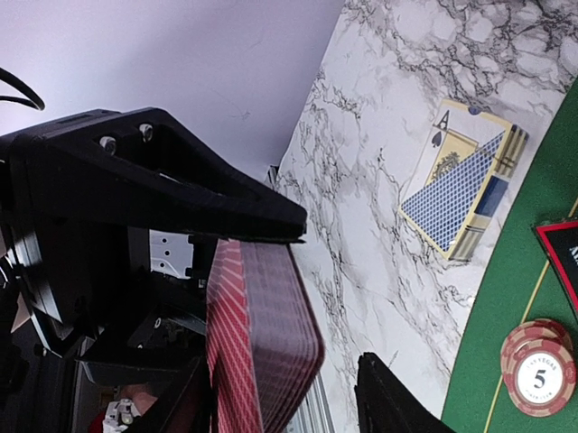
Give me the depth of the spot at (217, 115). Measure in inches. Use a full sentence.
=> In this image, the depth of the spot at (217, 115) is roughly 21.4 inches.
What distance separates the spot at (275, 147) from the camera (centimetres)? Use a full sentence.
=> Measured from the camera, the spot at (275, 147) is 61.1 centimetres away.
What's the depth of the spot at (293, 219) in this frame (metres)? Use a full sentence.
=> From the lens, the spot at (293, 219) is about 0.088 metres away.
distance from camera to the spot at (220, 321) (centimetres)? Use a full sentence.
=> Measured from the camera, the spot at (220, 321) is 9.1 centimetres away.
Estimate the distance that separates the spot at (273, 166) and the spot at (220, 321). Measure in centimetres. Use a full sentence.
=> The real-world distance between the spot at (273, 166) and the spot at (220, 321) is approximately 55.7 centimetres.
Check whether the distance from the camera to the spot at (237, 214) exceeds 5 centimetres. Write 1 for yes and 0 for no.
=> 1
